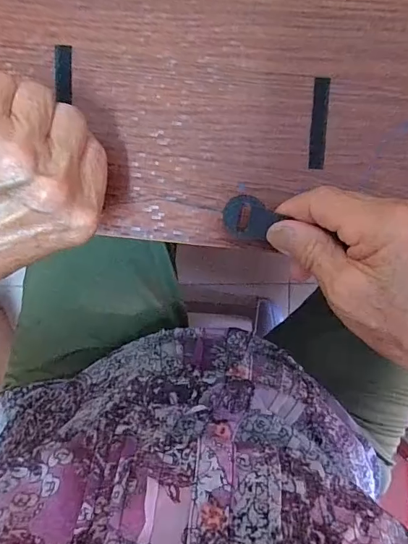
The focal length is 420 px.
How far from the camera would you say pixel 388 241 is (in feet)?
0.64

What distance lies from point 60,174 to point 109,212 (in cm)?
7.4

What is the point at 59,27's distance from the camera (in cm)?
26.6

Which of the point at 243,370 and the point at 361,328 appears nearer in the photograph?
the point at 361,328

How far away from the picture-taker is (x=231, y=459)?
0.750ft

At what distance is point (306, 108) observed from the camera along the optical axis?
0.27 m

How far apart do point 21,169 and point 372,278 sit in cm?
17.1

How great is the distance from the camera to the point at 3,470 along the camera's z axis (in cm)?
22.5

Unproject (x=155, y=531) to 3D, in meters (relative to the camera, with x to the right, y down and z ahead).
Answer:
(-0.023, 0.125, 0.199)

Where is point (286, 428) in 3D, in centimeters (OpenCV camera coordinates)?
(5.5, 10.5, 27.6)

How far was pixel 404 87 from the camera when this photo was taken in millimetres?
266

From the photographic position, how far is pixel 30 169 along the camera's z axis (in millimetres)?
192

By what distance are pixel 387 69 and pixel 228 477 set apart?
0.26 m

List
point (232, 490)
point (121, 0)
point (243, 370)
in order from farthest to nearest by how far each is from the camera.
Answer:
point (243, 370) → point (121, 0) → point (232, 490)

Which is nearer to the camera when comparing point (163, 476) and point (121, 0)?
point (163, 476)

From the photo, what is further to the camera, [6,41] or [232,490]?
[6,41]

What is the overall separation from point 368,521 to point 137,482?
0.13m

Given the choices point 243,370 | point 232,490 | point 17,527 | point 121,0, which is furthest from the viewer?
point 243,370

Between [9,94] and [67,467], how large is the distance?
0.18 m

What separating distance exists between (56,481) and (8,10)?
10.67 inches

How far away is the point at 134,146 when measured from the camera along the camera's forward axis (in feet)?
0.89

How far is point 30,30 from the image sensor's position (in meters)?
0.27

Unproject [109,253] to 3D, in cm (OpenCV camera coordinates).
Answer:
(-8.6, -1.7, 39.1)
